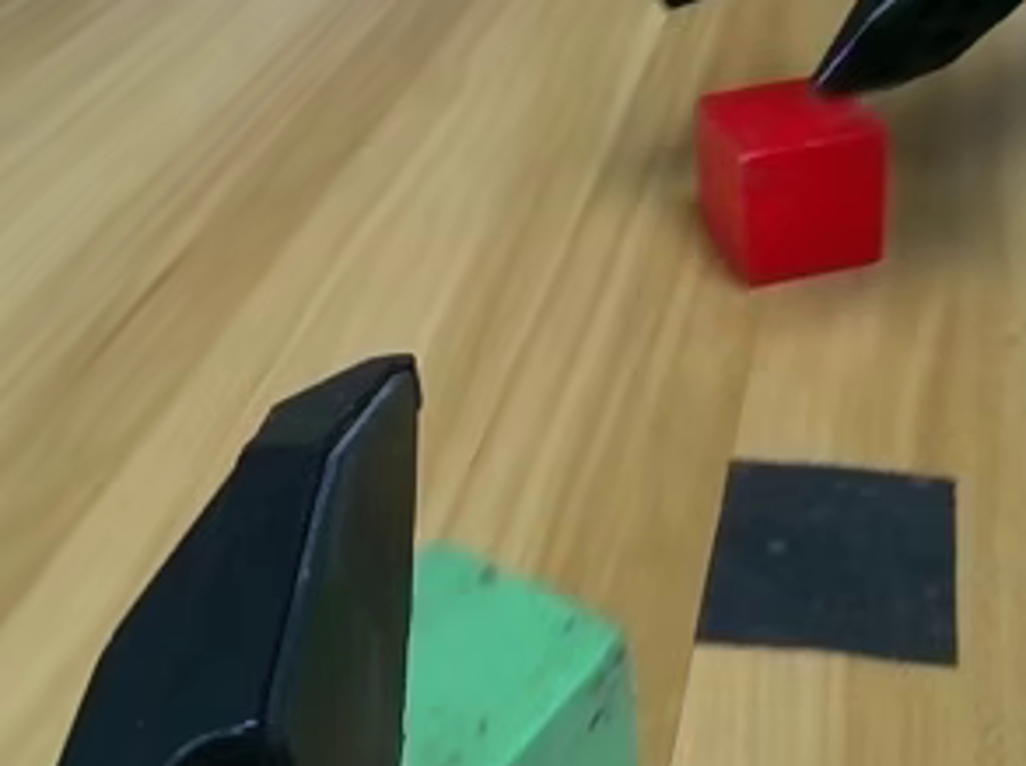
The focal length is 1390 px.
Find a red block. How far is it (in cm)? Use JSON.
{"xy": [789, 155], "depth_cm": 34.7}
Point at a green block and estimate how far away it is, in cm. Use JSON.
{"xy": [516, 690], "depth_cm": 20.2}
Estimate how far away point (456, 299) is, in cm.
36.4
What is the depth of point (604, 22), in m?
0.509
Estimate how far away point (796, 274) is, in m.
0.365
